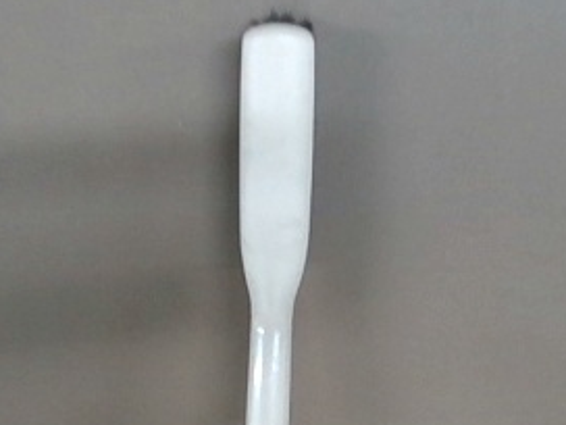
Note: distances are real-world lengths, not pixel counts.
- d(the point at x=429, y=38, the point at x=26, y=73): 235 mm
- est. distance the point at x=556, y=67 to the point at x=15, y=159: 323 mm
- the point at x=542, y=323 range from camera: 503 mm
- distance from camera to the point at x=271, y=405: 467 mm
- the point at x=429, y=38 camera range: 459 mm
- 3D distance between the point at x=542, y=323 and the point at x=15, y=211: 332 mm
